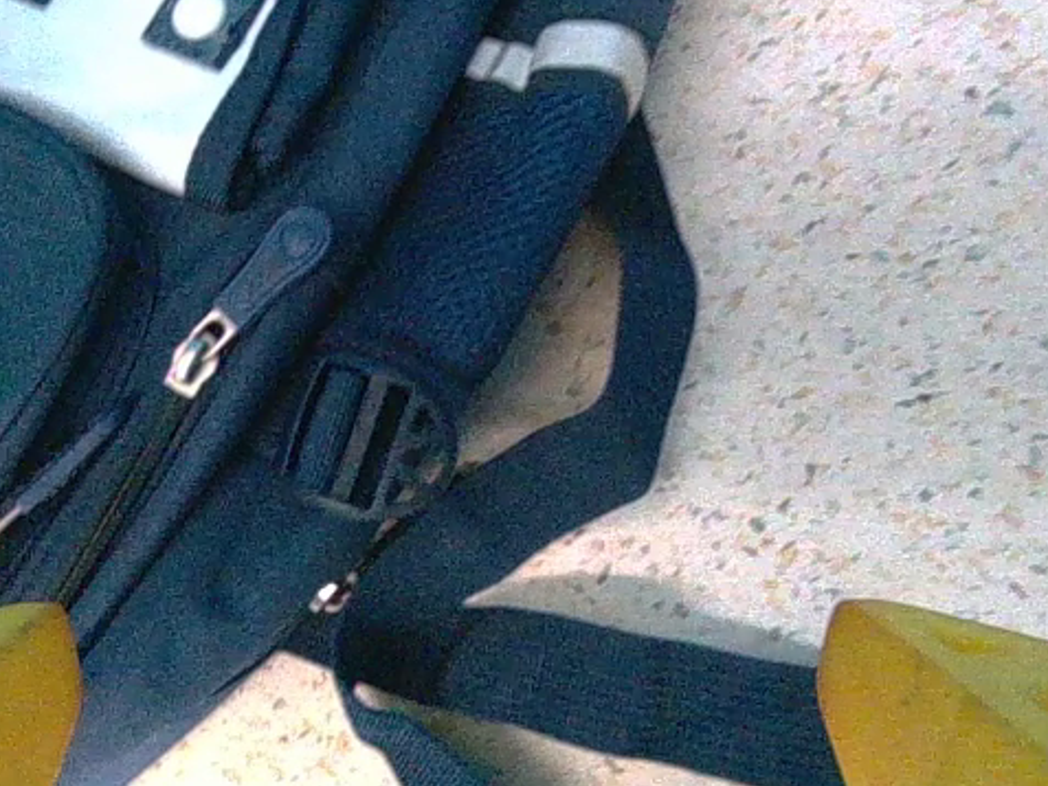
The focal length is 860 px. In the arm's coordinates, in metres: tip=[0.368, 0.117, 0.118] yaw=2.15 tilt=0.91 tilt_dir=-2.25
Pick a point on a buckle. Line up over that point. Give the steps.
Buckle: pixel (370, 435)
Where the gripper would land: (617, 662)
Offset right in the image ≈ -0.042 m
Offset up in the image ≈ 0.044 m
Image right, in the arm's axes = (cos(yaw), sin(yaw)) = (cos(2.15), sin(2.15)) = (-0.547, 0.837)
Image up, in the arm's axes = (-sin(yaw), cos(yaw)) = (-0.837, -0.547)
Move = offset right · image right + offset up · image up = -0.042 · (-0.547, 0.837) + 0.044 · (-0.837, -0.547) = (-0.014, -0.059) m
New position = tip + move = (0.368, 0.117) + (-0.014, -0.059) = (0.354, 0.058) m
Length of the move = √((-0.014)² + (-0.059)²) = 0.061 m
Already lined up (within 0.02 m)? 0.061 ≥ 0.02, so no
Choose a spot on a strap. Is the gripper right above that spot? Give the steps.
Strap: pixel (607, 672)
Where the gripper would land: (617, 662)
Offset right in the image ≈ -0.002 m
Offset up in the image ≈ -0.002 m
Image right, in the arm's axes = (cos(yaw), sin(yaw)) = (cos(2.15), sin(2.15)) = (-0.547, 0.837)
Image up, in the arm's axes = (-sin(yaw), cos(yaw)) = (-0.837, -0.547)
Move = offset right · image right + offset up · image up = -0.002 · (-0.547, 0.837) + (-0.002) · (-0.837, -0.547) = (0.003, -0.001) m
New position = tip + move = (0.368, 0.117) + (0.003, -0.001) = (0.371, 0.116) m
Length of the move = √(0.003² + (-0.001)²) = 0.003 m
Lined up (within 0.02 m)? 0.003 < 0.02, so yes
